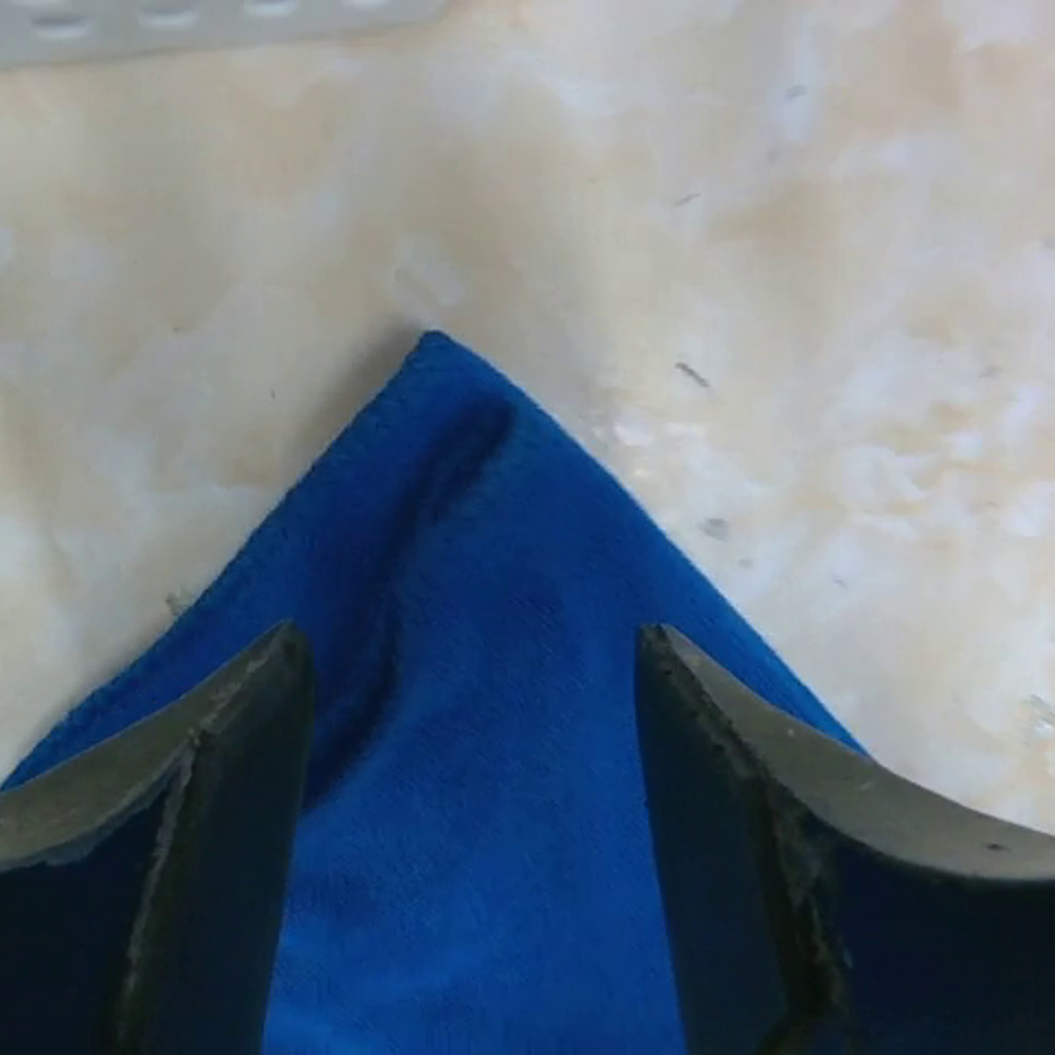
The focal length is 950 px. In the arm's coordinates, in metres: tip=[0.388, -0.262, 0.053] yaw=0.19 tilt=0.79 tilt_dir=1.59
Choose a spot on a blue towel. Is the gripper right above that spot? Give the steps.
Blue towel: pixel (458, 554)
Spot straight below the gripper: (446, 619)
Gap right in the image ≈ 0.001 m
Gap up in the image ≈ 0.012 m
Image right, in the arm's axes = (cos(yaw), sin(yaw)) = (cos(0.19), sin(0.19)) = (0.982, 0.189)
Image up, in the arm's axes = (-sin(yaw), cos(yaw)) = (-0.189, 0.982)
Move = gap right × image right + gap up × image up = 0.001 × (0.982, 0.189) + 0.012 × (-0.189, 0.982) = (-0.001, 0.012) m
Goal = tip + move = (0.388, -0.262) + (-0.001, 0.012) = (0.387, -0.250) m
Distance to move = √((-0.001)² + 0.012²) = 0.012 m
Lined up (within 0.02 m)? 0.012 < 0.02, so yes
